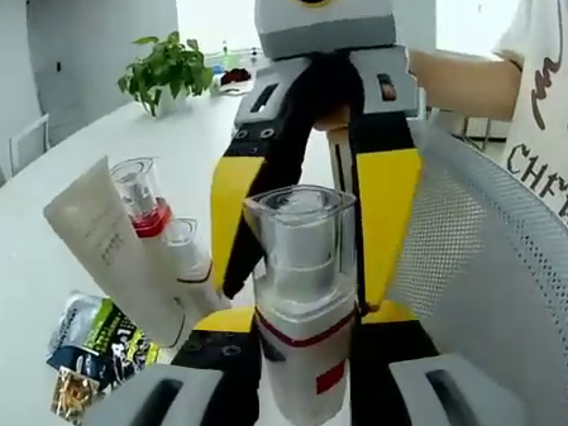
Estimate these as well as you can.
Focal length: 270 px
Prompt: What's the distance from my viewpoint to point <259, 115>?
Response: 0.113 m

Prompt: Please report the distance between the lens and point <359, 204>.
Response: 0.073 m

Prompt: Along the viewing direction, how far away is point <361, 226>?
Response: 0.071 m

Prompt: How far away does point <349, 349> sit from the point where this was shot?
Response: 0.088 m

